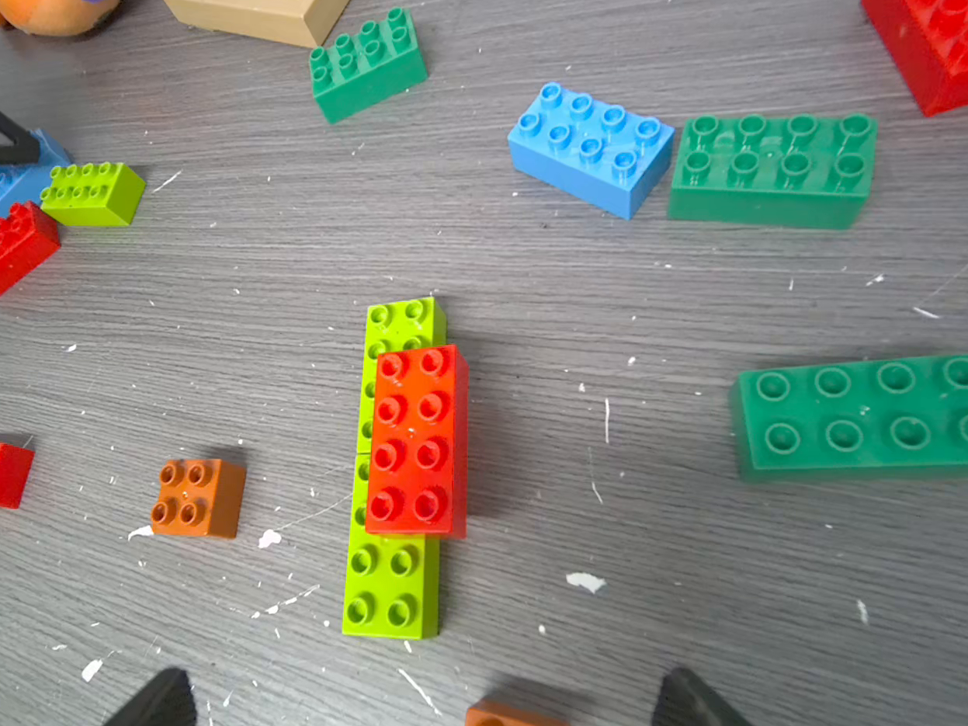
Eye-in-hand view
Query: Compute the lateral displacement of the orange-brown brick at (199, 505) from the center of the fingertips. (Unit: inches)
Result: Roughly 4.1 in to the left for the orange-brown brick at (199, 505).
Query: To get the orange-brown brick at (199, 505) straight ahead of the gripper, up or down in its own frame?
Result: In the tool frame, pointing straight at the orange-brown brick at (199, 505) requires the gripper to move down.
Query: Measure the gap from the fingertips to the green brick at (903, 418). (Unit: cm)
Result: approx 15.2 cm
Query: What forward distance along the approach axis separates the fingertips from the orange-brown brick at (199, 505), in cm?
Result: 12.2 cm in the pointing direction.
